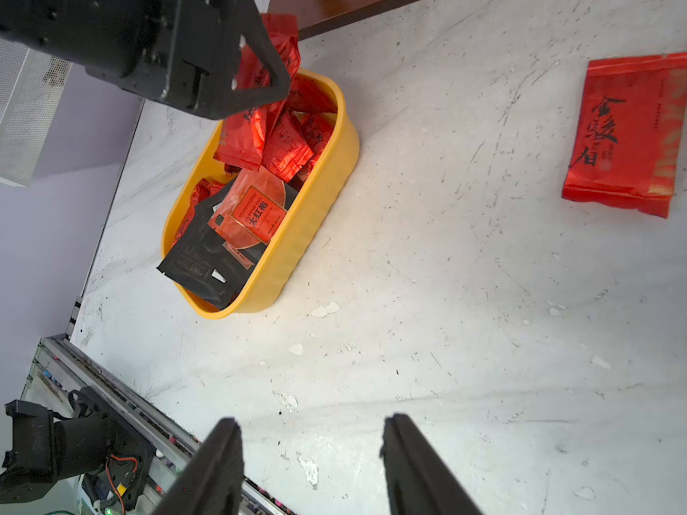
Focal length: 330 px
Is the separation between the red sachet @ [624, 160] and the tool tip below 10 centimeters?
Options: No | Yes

No

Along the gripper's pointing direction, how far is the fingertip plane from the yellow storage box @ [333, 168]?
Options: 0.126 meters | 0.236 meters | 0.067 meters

0.236 meters

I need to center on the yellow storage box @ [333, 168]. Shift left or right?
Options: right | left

right

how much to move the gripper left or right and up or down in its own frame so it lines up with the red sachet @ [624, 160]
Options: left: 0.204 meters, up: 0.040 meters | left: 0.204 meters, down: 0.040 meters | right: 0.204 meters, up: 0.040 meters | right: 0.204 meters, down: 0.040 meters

right: 0.204 meters, up: 0.040 meters

